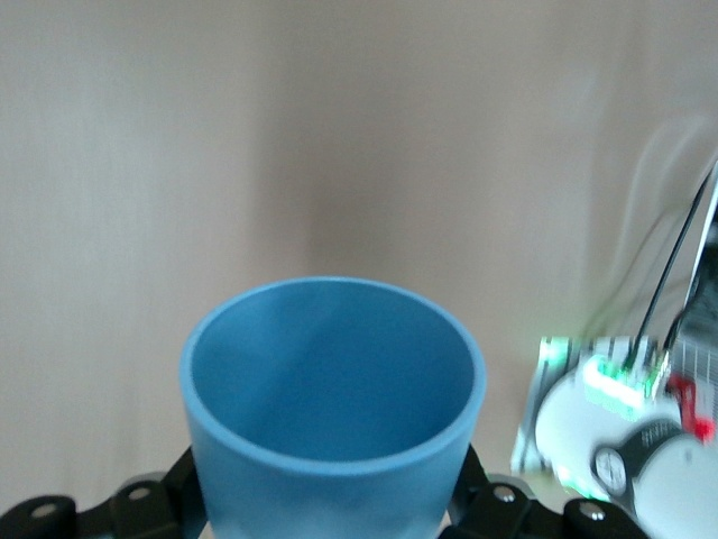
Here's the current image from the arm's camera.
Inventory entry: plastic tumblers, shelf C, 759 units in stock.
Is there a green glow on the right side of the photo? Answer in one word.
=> Yes
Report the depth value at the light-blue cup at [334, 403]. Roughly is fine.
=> 22 cm
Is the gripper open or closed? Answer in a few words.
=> Open, around the cup.
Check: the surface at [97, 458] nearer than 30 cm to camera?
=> no
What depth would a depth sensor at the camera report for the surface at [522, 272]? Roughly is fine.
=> 52 cm
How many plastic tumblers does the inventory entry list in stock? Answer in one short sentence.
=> The entry lists 759 units in stock.
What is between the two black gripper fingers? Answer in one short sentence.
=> A cup is between the two black gripper fingers.
